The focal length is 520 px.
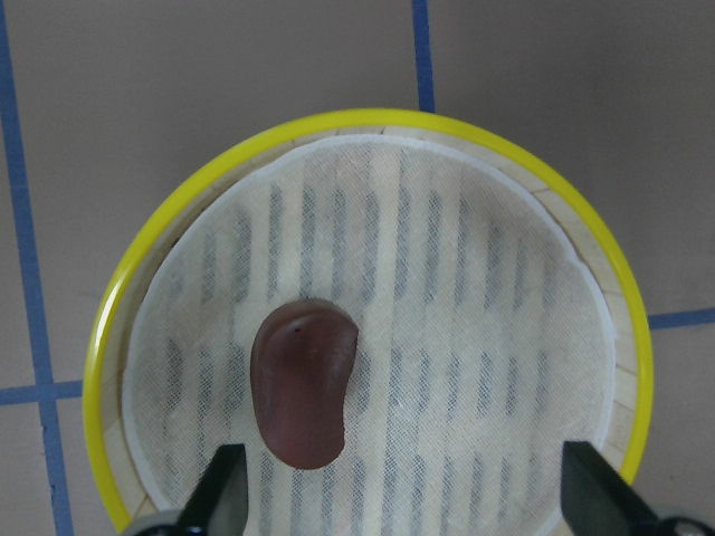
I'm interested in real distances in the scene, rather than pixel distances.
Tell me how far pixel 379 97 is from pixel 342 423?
200 millimetres

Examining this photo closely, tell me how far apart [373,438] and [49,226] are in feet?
0.726

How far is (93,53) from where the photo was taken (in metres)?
0.296

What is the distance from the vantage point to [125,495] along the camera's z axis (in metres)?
0.195

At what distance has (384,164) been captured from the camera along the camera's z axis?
8.88 inches

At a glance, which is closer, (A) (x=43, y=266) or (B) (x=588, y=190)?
(A) (x=43, y=266)

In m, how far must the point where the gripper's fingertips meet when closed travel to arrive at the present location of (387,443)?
0.078

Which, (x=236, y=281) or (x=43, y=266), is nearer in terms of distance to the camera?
(x=236, y=281)

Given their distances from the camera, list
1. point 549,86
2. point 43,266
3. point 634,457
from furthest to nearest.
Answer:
point 549,86
point 43,266
point 634,457

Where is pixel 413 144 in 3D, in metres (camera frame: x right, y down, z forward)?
(0.022, -0.052, 0.218)

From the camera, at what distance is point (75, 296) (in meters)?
0.302

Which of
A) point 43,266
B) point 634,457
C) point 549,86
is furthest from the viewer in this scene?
point 549,86

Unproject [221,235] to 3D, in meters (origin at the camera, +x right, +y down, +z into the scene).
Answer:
(-0.059, -0.013, 0.218)

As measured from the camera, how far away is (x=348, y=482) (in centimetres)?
23.5

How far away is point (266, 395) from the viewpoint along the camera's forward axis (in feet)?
0.635

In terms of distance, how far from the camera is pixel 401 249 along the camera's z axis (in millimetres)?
229

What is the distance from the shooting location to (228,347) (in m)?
0.224

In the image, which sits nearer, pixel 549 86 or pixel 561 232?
pixel 561 232

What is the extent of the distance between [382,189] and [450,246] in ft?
0.130

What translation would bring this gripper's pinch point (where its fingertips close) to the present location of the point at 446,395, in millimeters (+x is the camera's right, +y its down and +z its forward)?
(26, 0, 75)

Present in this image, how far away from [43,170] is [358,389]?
0.222m

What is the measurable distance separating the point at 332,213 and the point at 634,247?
0.731 feet

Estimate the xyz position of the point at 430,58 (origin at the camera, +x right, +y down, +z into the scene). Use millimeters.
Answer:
(42, -128, 318)

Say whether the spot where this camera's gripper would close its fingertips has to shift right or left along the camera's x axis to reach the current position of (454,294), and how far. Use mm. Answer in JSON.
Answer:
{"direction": "right", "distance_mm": 29}

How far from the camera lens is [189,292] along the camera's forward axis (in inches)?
8.57

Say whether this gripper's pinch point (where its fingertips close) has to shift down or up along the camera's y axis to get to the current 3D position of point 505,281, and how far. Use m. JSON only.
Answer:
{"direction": "up", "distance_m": 0.052}

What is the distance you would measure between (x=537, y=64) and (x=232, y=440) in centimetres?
28.2
